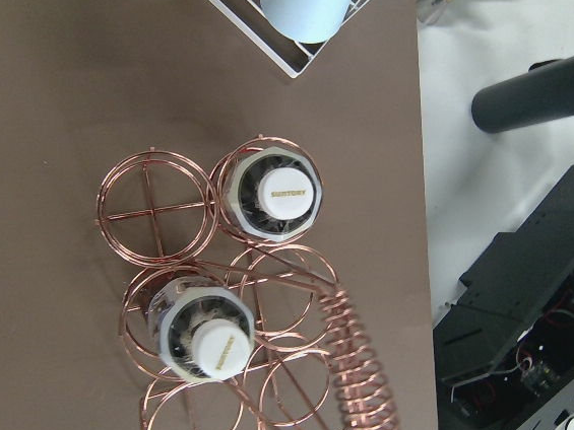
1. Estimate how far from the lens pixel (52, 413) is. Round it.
Estimated at 0.42 m.
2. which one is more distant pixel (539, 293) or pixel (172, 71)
Pixel (539, 293) lies farther out.
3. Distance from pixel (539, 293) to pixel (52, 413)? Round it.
About 0.53 m apart.
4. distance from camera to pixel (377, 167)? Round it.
I'd estimate 0.53 m.
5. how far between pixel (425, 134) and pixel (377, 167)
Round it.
Straight line: 0.18 m.
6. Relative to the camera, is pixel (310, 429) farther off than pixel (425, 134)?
No.
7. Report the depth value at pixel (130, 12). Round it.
Maybe 0.45 m.
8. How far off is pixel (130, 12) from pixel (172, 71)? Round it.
Somewhere around 0.06 m.
